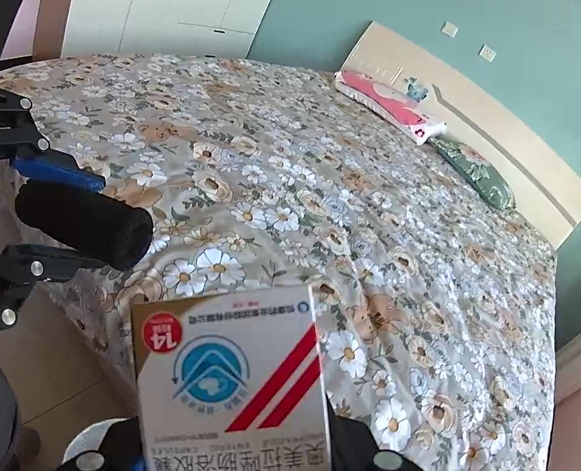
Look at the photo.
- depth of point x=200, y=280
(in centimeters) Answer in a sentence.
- Seen from the camera, point x=200, y=280 lies at a depth of 53 cm.
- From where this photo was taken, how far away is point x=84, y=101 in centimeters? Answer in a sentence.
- Point x=84, y=101 sits 81 cm from the camera.
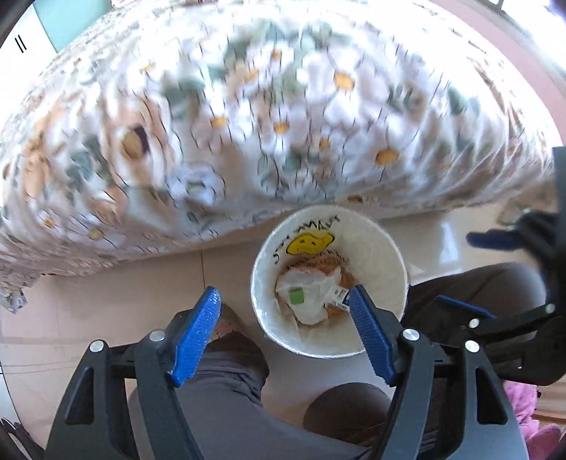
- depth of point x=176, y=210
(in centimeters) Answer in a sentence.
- Seen from the camera, point x=176, y=210 lies at a depth of 20 cm.
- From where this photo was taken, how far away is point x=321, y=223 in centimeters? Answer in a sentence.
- Point x=321, y=223 sits 41 cm from the camera.
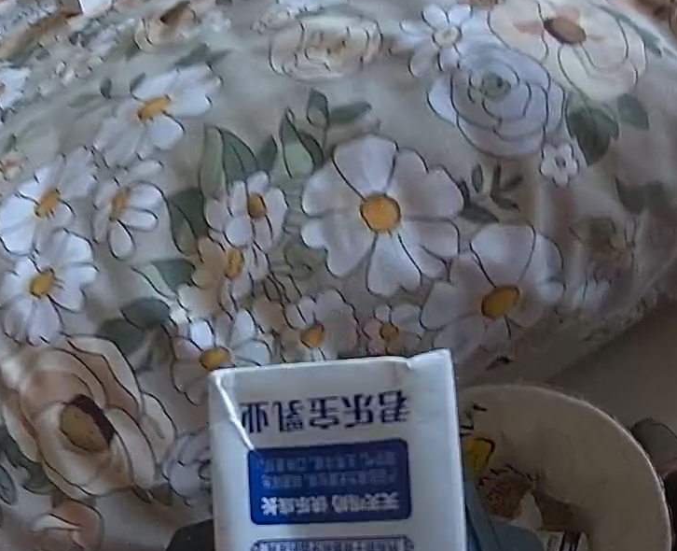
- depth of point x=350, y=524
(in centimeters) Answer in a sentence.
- Seen from the camera, point x=350, y=524 lies at a depth of 7 cm.
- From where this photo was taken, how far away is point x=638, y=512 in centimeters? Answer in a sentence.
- Point x=638, y=512 sits 40 cm from the camera.
